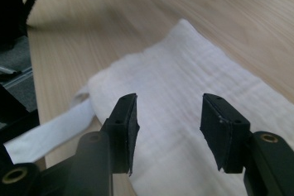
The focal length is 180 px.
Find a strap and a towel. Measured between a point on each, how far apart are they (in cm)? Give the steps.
Strap: pixel (49, 134), depth: about 18.2 cm
Towel: pixel (177, 67), depth: about 19.4 cm
Difference across the image: about 15.0 cm
Depth difference = 19.4 - 18.2 = 1.2 cm
Straight-line distance = sqrt(difference across the image^2 + depth difference^2) = sqrt(15.0^2 + 1.2^2) = 15.0 cm
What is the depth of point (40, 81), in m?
0.223
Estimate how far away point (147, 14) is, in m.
0.249
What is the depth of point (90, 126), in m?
0.179
